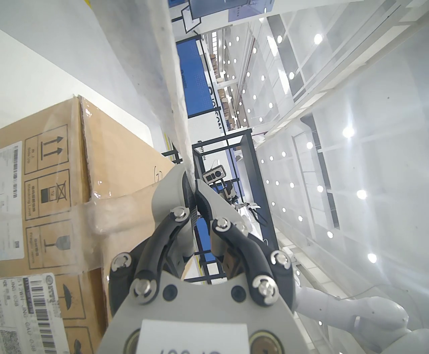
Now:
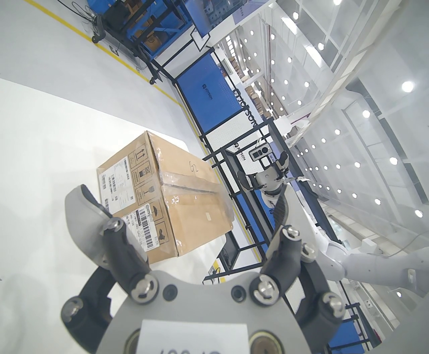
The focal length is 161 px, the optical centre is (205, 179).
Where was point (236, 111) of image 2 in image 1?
[207, 110]
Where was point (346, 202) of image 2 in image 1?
[276, 214]
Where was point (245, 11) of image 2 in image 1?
[241, 12]
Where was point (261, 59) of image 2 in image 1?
[238, 68]
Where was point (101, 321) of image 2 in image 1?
on the gripper
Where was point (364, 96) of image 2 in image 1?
[312, 130]
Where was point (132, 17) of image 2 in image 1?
out of view
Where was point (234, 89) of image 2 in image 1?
[210, 86]
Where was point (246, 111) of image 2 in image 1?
[216, 112]
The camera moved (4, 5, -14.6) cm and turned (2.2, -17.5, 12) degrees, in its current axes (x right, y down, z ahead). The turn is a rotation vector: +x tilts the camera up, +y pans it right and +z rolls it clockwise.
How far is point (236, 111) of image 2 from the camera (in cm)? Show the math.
Match in image 1: (207, 110)
Lens distortion: small
Corrected for the turn = (207, 110) rotated by (-2.2, 17.5, -12) degrees = (243, 111)
Disparity in x = 243 - 236 = 7 px, too small to triangulate
Depth ≈ 315.2 cm
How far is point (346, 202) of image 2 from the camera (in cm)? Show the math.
Match in image 1: (276, 214)
Lens distortion: too large to triangulate
Depth ≈ 516.6 cm
